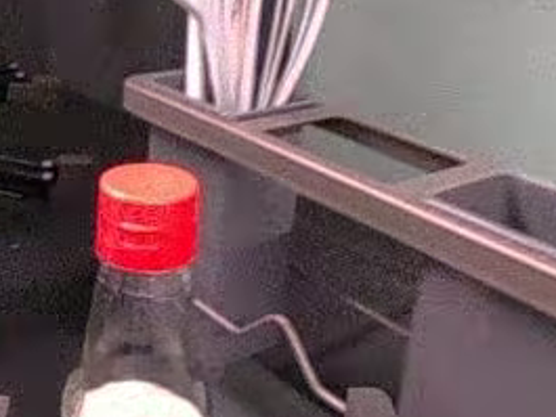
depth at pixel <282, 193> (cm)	37
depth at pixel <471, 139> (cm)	92
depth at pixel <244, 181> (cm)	35
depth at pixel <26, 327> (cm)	46
